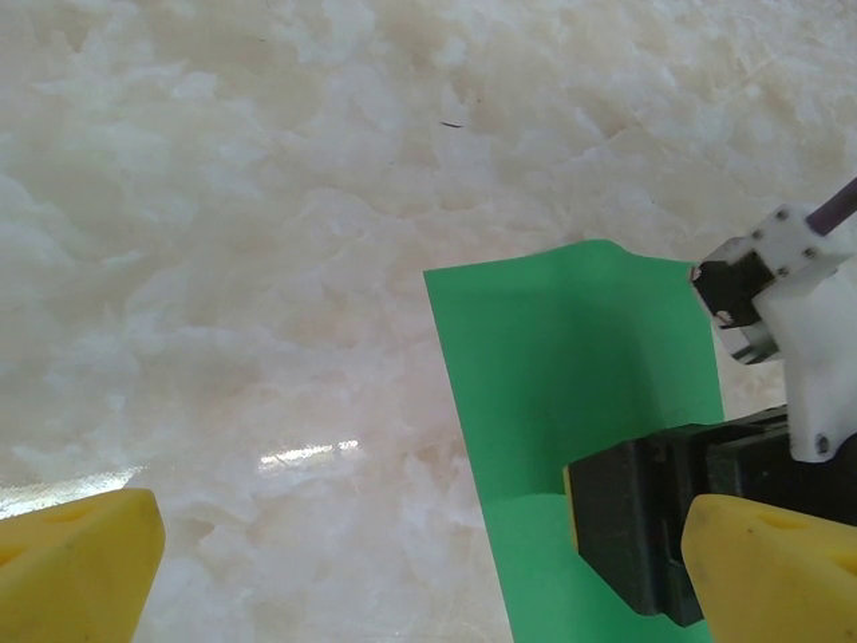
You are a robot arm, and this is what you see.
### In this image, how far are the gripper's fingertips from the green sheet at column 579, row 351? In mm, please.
about 197 mm

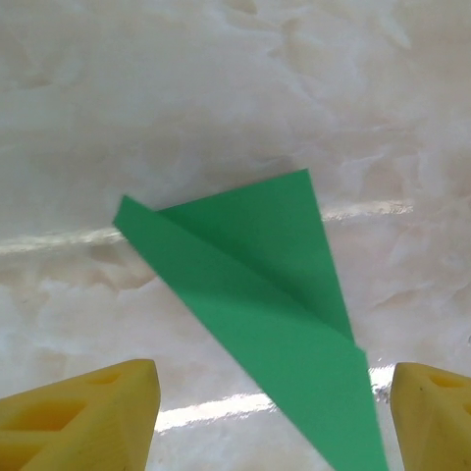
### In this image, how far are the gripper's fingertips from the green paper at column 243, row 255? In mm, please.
about 77 mm

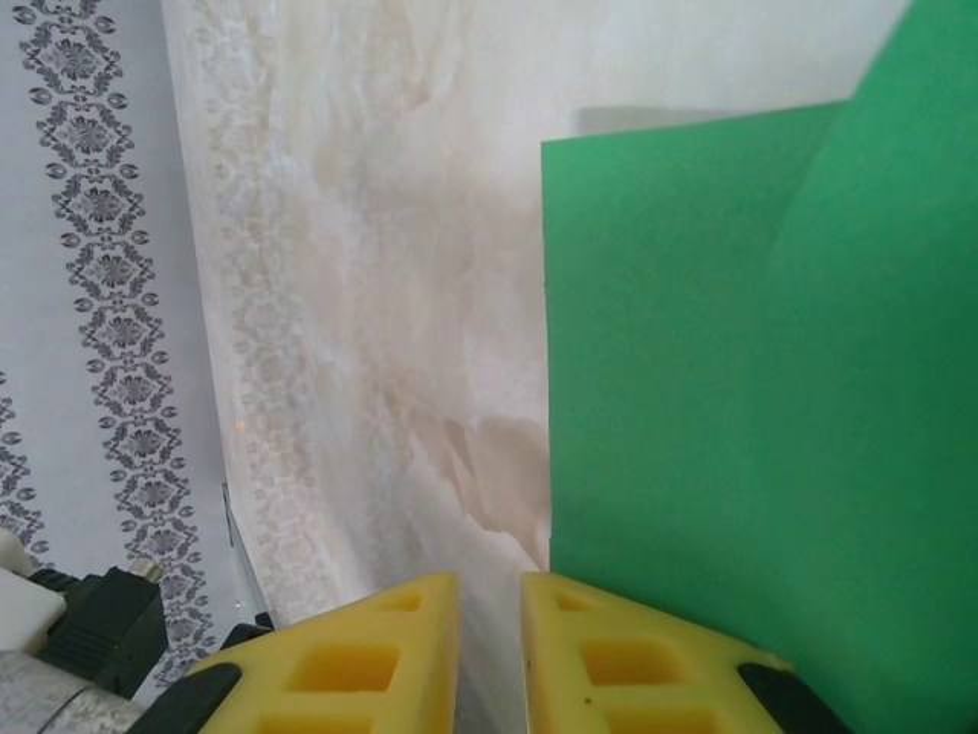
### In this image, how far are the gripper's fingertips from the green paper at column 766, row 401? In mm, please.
about 53 mm

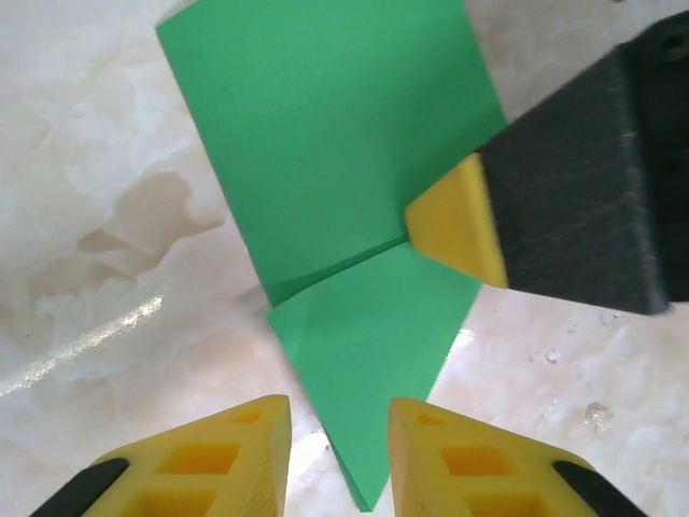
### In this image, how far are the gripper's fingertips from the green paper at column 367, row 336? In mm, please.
about 69 mm

